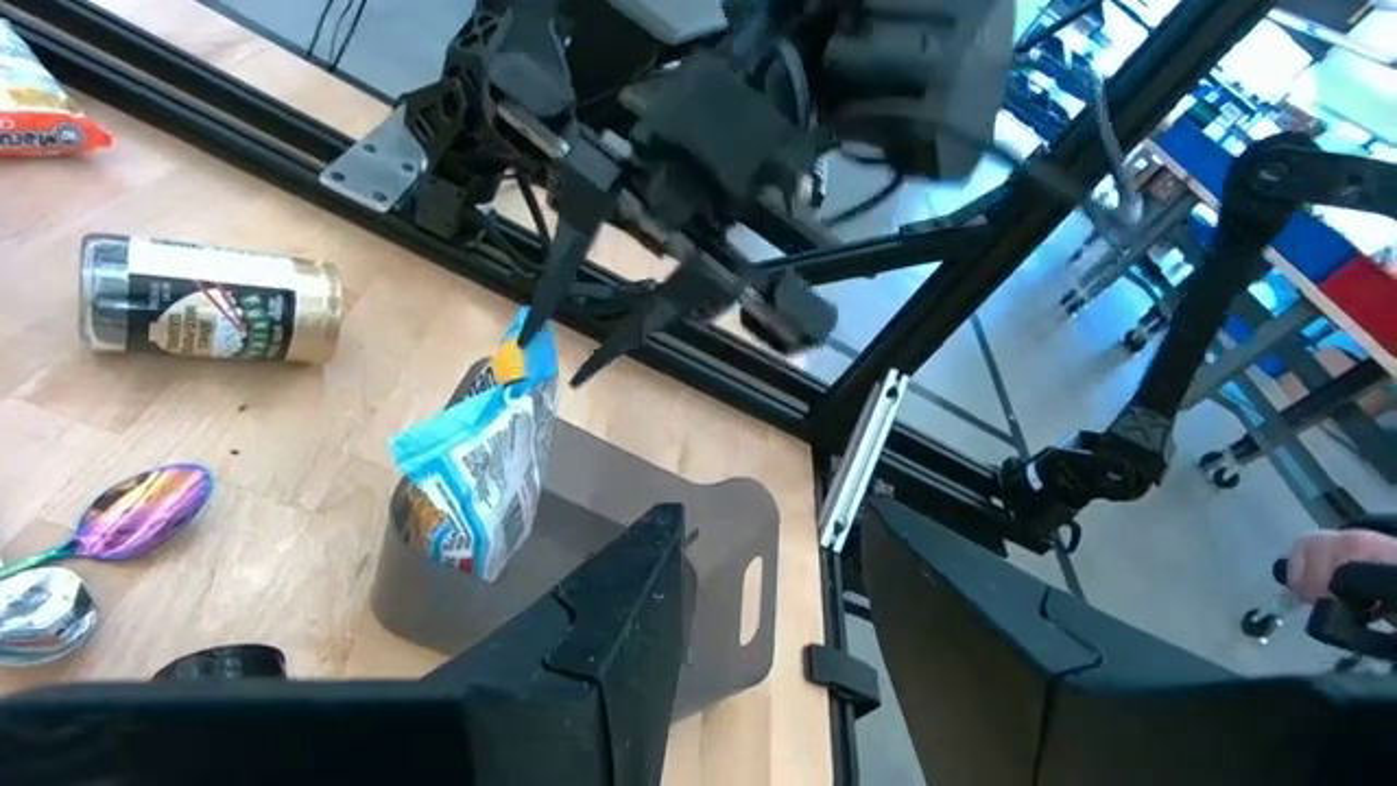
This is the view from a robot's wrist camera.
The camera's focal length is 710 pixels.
Up or down: where is the packet at pixel (472, 455) in the image relative to the barcoded jar at pixel (182, 298)?
Answer: Down.
Compared to the spoon at pixel (147, 505), is the packet at pixel (472, 455) more to the left or to the right in this photo?
Answer: Right.
On screen, relative to the spoon at pixel (147, 505), is the barcoded jar at pixel (182, 298) up or down?
Answer: Up.
